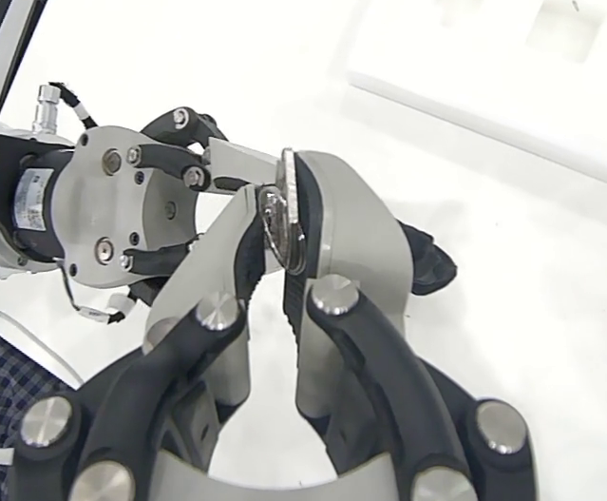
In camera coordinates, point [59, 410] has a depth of 7.4 cm.
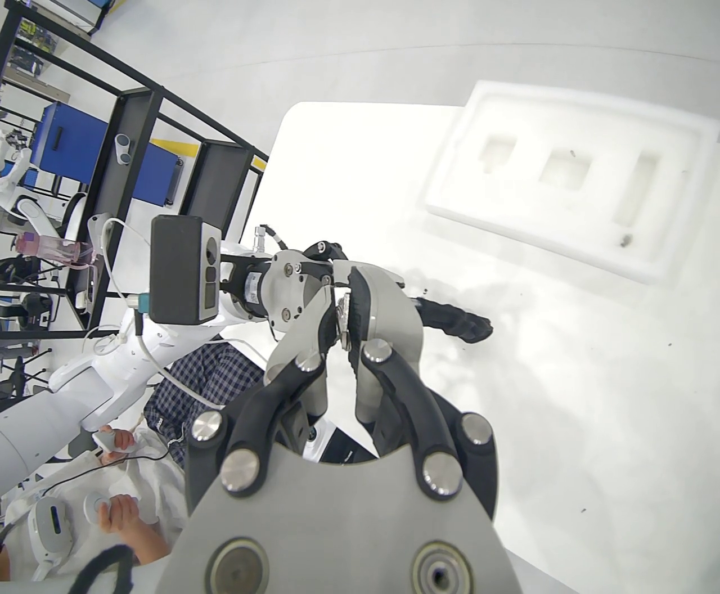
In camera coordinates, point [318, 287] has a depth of 22.5 cm.
